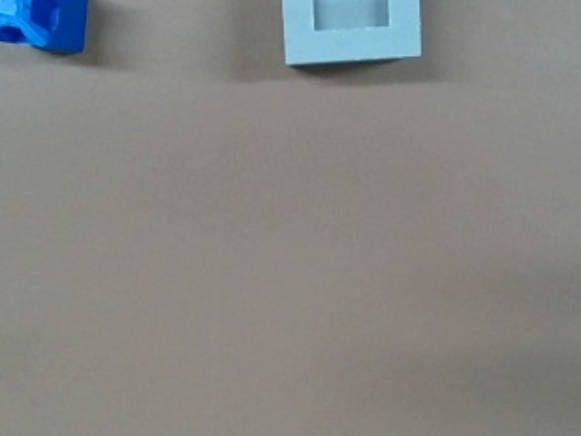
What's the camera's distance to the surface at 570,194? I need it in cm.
It's about 57.9cm away.
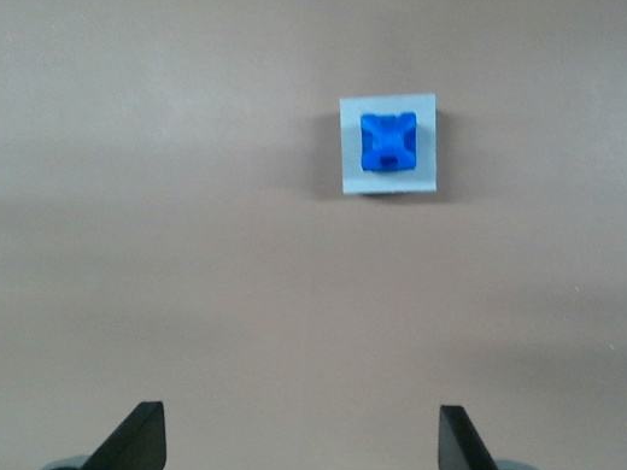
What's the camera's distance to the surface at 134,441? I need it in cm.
It's about 12.0cm away.
